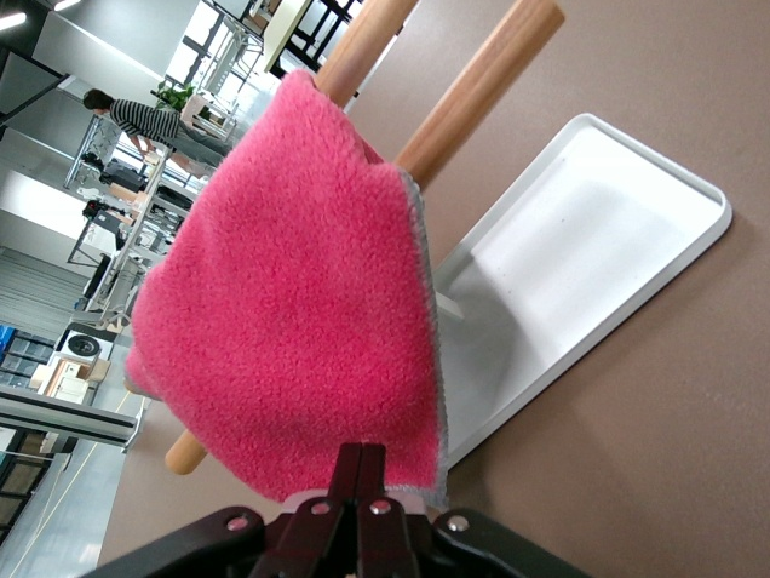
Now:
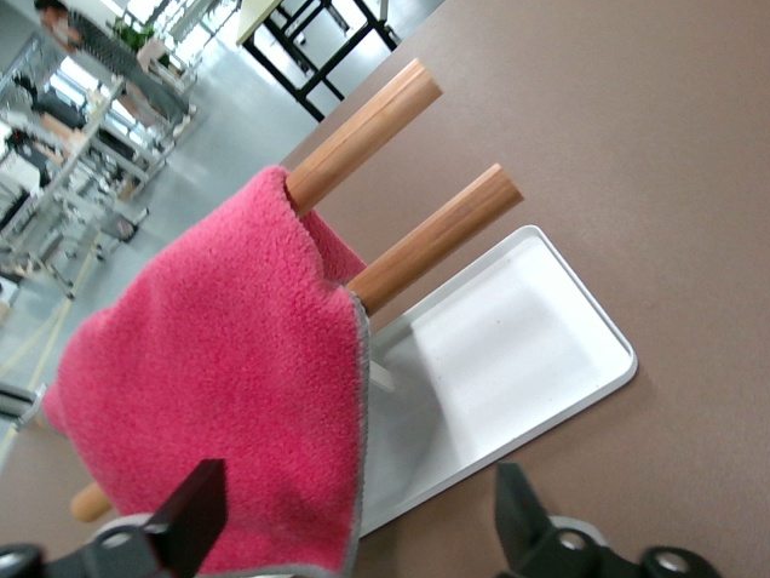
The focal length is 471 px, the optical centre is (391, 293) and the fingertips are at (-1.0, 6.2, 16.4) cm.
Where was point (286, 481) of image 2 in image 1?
[361, 385]
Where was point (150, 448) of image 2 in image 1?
[223, 374]
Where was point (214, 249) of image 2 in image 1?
[253, 155]
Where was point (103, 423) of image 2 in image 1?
[177, 358]
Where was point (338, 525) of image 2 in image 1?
[423, 433]
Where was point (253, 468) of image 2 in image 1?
[325, 377]
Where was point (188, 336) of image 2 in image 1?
[242, 255]
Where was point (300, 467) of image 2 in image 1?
[373, 367]
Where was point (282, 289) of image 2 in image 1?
[323, 166]
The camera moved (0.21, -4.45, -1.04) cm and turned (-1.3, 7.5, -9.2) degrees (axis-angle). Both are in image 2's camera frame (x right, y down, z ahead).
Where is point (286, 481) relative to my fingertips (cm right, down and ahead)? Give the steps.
In image 1: (361, 385)
Lens distortion: small
With the camera's turn undone = (361, 385) rotated by (1.3, -7.5, 9.2) degrees = (285, 365)
Shift in y = 365 - 481 = -116 px
Pixels from centre = 365 - 293 = 72 px
Depth = (focal length · move down - pixels from centre · move ahead) / shift = (471 · (-4.45) - 72 · (-1.04)) / (-116) = (-2095.95 - (-74.88)) / (-116) = -2021.07 / (-116) = 17.4 cm
Right of the camera = (x - centre x) · depth / focal length = (286 - 391) · 17.4 / 471 = -3.9 cm
Down from the camera = (y - centre y) · depth / focal length = (481 - 293) · 17.4 / 471 = 6.9 cm
Offset = (right, down, depth) - fingertips = (-3.9, 6.9, 17.4) - (-1.0, 6.2, 16.4) = (-2.9, 0.7, 1.0) cm
Between the fingers? maybe
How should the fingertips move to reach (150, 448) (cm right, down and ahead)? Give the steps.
In image 1: (223, 374)
Lens distortion: small
With the camera's turn undone = (223, 374) rotated by (1.3, -7.5, 9.2) degrees = (140, 333)
Shift in y = 333 - 448 = -115 px
Pixels from centre = 333 - 293 = 40 px
Depth = (focal length · move down - pixels from centre · move ahead) / shift = (471 · (-4.45) - 40 · (-1.04)) / (-115) = (-2095.95 - (-41.6)) / (-115) = -2054.35 / (-115) = 17.9 cm
Right of the camera = (x - centre x) · depth / focal length = (150 - 391) · 17.9 / 471 = -9.2 cm
Down from the camera = (y - centre y) · depth / focal length = (448 - 293) · 17.9 / 471 = 5.9 cm
Offset = (right, down, depth) - fingertips = (-9.2, 5.9, 17.9) - (-1.0, 6.2, 16.4) = (-8.2, -0.3, 1.5) cm
Between the fingers? no
